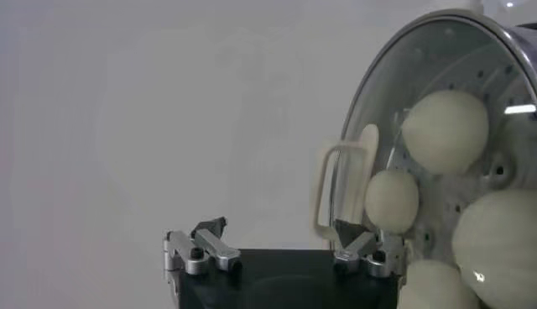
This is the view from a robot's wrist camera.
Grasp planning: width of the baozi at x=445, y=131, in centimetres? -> ~6.5 centimetres
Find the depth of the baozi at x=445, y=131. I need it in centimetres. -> ~22.3 centimetres
